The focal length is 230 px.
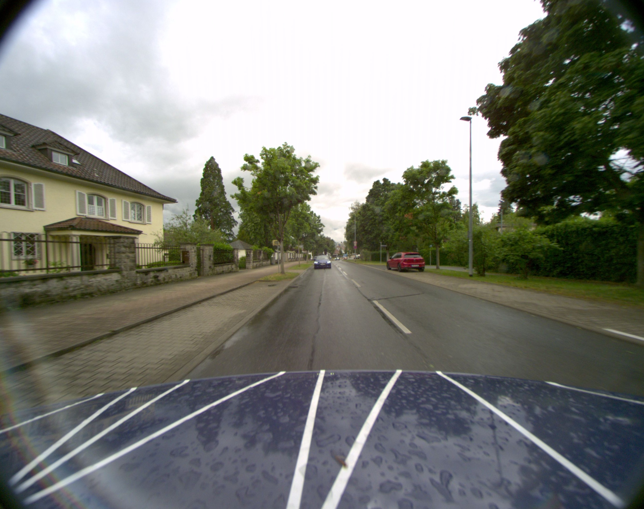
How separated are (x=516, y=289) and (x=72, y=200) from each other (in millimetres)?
24066

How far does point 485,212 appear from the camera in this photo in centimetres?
2892

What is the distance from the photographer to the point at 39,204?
12570 mm

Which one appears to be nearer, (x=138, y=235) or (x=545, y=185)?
(x=545, y=185)

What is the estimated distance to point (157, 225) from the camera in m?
19.5

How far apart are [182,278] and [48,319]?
257 inches

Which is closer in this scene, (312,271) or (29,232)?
(29,232)

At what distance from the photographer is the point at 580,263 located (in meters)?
11.7

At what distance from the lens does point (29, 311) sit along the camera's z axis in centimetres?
563

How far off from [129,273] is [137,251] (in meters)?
1.09

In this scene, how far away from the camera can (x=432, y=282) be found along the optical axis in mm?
11019

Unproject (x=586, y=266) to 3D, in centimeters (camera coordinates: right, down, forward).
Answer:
(1341, 49, 1153)

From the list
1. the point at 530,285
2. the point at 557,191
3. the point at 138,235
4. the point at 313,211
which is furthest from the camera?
the point at 313,211

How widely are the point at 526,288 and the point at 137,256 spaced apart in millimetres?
15565

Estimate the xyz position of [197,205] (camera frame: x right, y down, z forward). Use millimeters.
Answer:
(-28884, -11879, 51955)

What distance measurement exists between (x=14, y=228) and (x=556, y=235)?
28.9m

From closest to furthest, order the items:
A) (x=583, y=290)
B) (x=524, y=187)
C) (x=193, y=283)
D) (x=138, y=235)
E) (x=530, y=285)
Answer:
1. (x=524, y=187)
2. (x=583, y=290)
3. (x=530, y=285)
4. (x=193, y=283)
5. (x=138, y=235)

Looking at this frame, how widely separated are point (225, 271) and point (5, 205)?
1103 cm

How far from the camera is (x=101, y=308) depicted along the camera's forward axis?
627 cm

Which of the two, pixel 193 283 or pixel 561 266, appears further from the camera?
pixel 561 266

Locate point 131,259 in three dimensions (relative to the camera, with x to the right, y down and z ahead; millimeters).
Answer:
(-7313, 92, 8625)

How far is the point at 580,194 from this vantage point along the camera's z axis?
669 cm

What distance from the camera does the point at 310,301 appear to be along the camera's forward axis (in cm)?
797
